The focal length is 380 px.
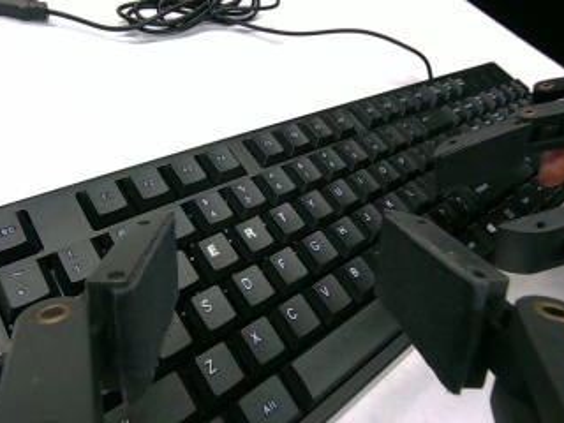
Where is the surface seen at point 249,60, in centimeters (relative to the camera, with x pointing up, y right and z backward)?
(11.0, -2.4, -27.8)

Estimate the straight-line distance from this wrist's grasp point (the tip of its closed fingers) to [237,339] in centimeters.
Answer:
4.8

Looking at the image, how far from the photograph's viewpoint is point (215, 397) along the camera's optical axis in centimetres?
12.3

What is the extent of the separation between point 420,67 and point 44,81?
306mm

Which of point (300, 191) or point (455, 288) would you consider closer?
point (455, 288)

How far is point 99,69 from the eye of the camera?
22.1 centimetres

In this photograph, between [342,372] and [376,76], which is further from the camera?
[376,76]

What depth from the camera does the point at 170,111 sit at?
22.1 cm

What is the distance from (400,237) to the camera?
0.306 ft

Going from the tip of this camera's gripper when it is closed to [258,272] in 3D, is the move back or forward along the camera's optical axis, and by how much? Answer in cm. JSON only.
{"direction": "forward", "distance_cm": 4.0}

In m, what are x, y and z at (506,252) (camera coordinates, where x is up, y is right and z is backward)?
(-0.015, 0.082, -0.147)

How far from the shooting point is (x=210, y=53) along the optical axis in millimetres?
268

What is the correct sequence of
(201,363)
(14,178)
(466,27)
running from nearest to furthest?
1. (201,363)
2. (14,178)
3. (466,27)

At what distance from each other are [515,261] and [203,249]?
0.116 m

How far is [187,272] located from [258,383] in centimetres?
4.8

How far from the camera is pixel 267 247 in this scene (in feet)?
0.535

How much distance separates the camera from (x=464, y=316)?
7.4 centimetres

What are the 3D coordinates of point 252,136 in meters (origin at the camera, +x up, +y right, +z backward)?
(0.039, -0.016, -0.202)

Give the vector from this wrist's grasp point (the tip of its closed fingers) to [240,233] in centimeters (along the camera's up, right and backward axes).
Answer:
(-0.2, -1.7, -4.7)

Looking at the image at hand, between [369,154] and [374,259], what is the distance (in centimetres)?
7.1

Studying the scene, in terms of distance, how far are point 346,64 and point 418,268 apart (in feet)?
0.891

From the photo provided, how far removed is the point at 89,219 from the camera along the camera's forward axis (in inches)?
5.78

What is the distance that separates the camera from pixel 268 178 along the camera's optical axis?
0.184 metres

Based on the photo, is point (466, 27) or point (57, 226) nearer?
point (57, 226)

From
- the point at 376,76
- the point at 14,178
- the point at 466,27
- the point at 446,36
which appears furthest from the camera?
the point at 466,27

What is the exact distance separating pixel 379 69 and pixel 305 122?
151mm

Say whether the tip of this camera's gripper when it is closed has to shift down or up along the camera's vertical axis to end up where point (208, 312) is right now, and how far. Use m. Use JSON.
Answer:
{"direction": "down", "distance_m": 0.029}
